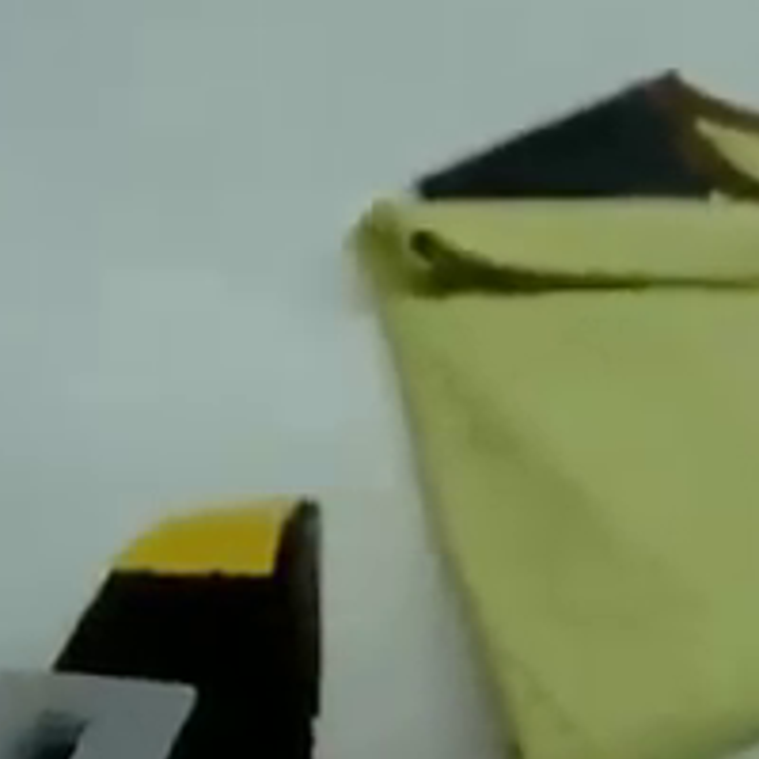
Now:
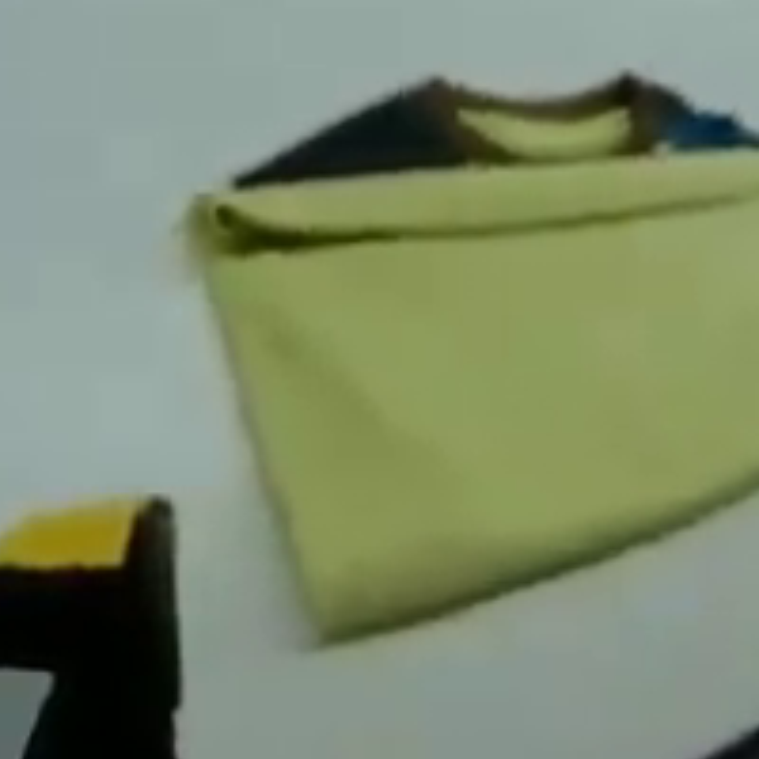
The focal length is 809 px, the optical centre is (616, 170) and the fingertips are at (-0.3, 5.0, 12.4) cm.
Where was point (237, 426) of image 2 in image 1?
[415, 500]
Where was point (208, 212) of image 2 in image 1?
[397, 232]
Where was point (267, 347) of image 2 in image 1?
[465, 433]
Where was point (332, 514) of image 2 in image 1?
[534, 645]
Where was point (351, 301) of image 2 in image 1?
[558, 365]
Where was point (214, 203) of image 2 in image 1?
[404, 220]
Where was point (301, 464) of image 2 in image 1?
[498, 574]
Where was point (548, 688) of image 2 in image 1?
out of view
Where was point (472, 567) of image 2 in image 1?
[687, 716]
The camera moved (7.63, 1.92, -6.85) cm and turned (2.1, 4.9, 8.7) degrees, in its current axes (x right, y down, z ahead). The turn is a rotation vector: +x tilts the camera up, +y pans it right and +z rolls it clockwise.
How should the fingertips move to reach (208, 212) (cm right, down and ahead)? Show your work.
In image 1: (397, 232)
Lens distortion: too large to triangulate
Depth: about 27.9 cm
Right of the camera: about -15.5 cm
Down from the camera: about 1.6 cm
From the fingertips = (right, down, depth) - fingertips = (-15.5, 1.6, 27.9) - (-0.3, 5.0, 12.4) = (-15.2, -3.4, 15.5) cm
Is that point where the fingertips would close? no
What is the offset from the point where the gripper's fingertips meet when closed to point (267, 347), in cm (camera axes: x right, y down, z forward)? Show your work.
In image 1: (465, 433)
Lens distortion: too large to triangulate
Depth: about 26.2 cm
Right of the camera: about -12.3 cm
Down from the camera: about 6.2 cm
From the fingertips = (right, down, depth) - fingertips = (-12.3, 6.2, 26.2) - (-0.3, 5.0, 12.4) = (-12.0, 1.2, 13.8) cm
Is that point where the fingertips would close? no
